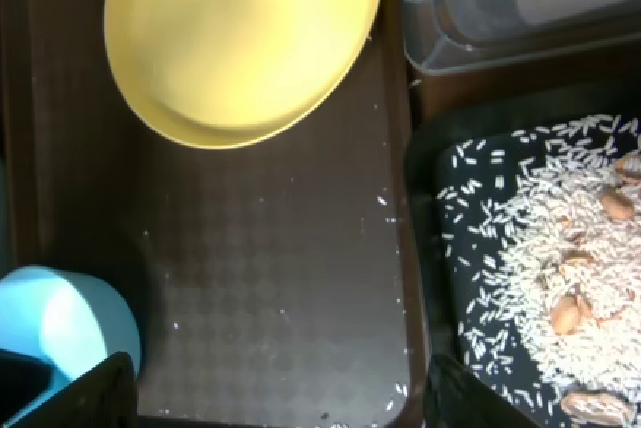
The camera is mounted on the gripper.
Query: How far apart sideways are the gripper tips and the round yellow plate located at [235, 34], and in what direction (metres)? Positive means right.
Result: -0.026
Query: In the left-right direction, how far is the brown tray located at [247, 243] from the fingers (metres)? Positive means right.
Result: -0.018
Query: depth from camera for the light blue bowl located at [56, 317]
(in metres)
Result: 0.353
Query: how far forward along the approach axis is the brown tray located at [247, 243] relative to the finger tips
(in metres)
Result: 0.190
Query: From the fingertips, how far forward (along the gripper axis) is the round yellow plate located at [235, 34] (metres)?
Result: 0.245
Query: Which direction, left or right, aligns the end effector with the light blue bowl located at [56, 317]?
Result: left
